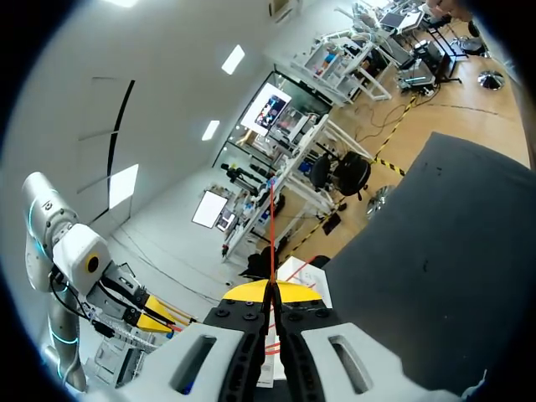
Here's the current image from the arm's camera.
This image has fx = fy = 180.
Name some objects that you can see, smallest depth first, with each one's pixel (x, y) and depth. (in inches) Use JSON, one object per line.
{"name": "black office chair", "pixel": [350, 174], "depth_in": 49.6}
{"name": "silver round base", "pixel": [379, 199], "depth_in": 52.3}
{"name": "white workbench", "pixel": [288, 177], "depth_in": 73.0}
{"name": "black office chair", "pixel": [259, 265], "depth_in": 73.1}
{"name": "wall-mounted screen", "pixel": [265, 110], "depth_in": 73.7}
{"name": "wall-mounted screen", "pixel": [207, 213], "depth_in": 100.2}
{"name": "computer monitor", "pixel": [227, 218], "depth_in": 104.0}
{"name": "white workbench", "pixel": [336, 81], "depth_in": 127.6}

